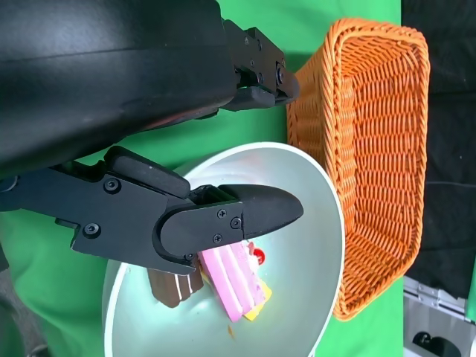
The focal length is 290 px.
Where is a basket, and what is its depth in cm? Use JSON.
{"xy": [359, 113], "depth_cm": 38.5}
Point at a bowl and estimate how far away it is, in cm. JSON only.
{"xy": [301, 269], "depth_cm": 27.9}
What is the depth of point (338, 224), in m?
0.250
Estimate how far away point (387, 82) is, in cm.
35.7
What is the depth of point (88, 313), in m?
0.215
